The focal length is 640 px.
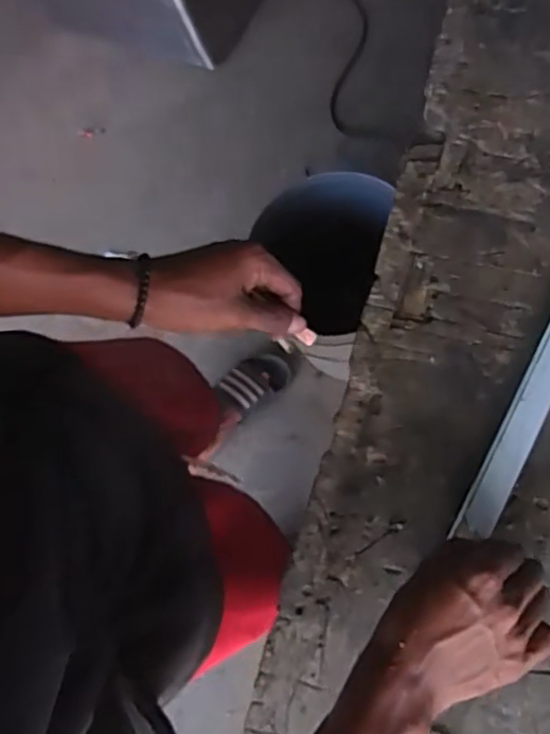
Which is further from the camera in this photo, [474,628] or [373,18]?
[373,18]

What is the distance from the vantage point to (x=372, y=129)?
147.9cm

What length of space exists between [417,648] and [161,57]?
5.479 feet

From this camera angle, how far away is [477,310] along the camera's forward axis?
560mm

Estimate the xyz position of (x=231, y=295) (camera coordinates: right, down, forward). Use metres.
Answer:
(-0.028, -0.052, 0.460)

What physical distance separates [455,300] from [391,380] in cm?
9.4

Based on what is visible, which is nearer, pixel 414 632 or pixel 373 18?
pixel 414 632

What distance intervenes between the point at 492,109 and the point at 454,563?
1.432ft

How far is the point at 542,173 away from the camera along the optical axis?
1.888ft

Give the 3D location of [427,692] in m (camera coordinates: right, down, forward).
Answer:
(0.098, 0.200, 0.416)

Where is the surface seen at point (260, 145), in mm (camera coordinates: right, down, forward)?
(-32, -556, 1580)

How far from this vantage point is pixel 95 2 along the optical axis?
65.24 inches

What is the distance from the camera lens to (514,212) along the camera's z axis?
57.3 centimetres

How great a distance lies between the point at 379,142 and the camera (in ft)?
4.863

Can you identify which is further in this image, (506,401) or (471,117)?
(471,117)

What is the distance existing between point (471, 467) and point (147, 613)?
0.860 feet

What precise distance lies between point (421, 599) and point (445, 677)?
0.046 meters

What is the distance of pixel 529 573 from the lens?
446 millimetres

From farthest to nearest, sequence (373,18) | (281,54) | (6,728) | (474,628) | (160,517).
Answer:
1. (373,18)
2. (281,54)
3. (160,517)
4. (474,628)
5. (6,728)

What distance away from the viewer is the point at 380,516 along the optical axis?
1.754 ft

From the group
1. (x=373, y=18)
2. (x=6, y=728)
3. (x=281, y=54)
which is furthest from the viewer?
(x=373, y=18)

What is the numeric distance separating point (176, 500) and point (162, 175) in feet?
4.279

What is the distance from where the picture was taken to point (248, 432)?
55.52 inches
